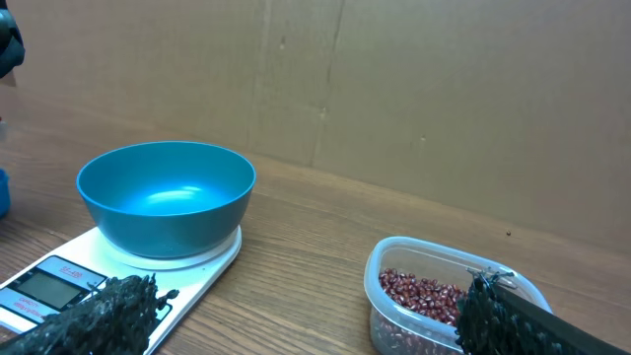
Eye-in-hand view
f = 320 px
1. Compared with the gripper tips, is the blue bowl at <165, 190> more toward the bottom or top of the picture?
Top.
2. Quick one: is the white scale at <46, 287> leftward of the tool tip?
Yes.
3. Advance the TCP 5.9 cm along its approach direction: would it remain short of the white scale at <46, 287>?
Yes.
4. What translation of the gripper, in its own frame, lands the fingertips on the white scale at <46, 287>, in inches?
Left by 9.2 in, down by 5.2 in and forward by 5.4 in.
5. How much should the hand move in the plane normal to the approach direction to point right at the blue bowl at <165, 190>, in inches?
Left by 7.3 in and down by 4.3 in.
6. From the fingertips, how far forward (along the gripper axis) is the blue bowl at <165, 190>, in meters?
Roughly 0.280 m.
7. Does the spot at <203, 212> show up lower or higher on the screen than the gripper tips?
Higher.
